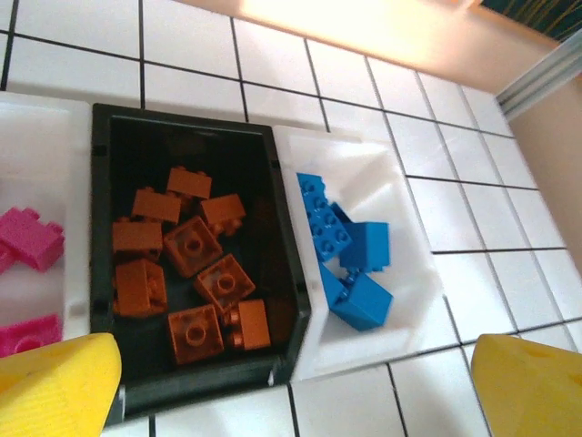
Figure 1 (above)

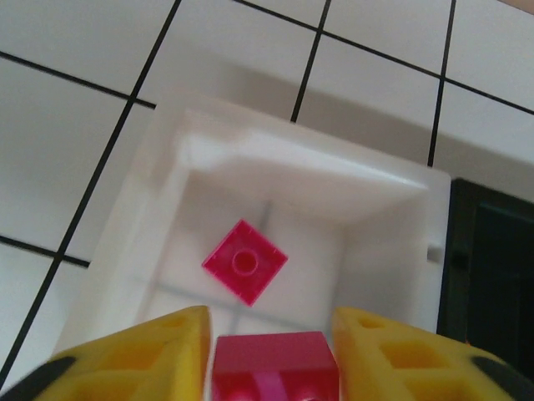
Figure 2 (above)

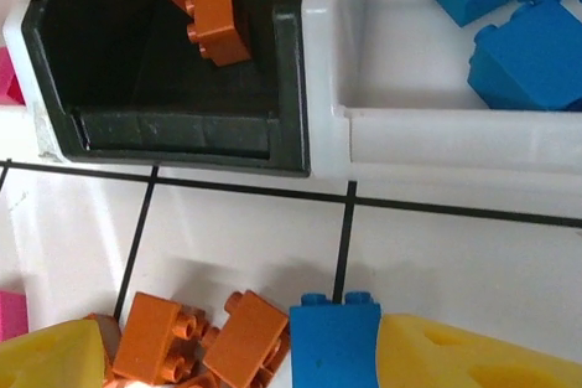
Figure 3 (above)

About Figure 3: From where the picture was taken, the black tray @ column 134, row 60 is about 10.6 in away.
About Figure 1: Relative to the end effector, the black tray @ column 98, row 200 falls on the left.
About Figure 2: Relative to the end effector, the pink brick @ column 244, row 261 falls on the left.
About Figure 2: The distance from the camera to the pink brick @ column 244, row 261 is 6.5 in.
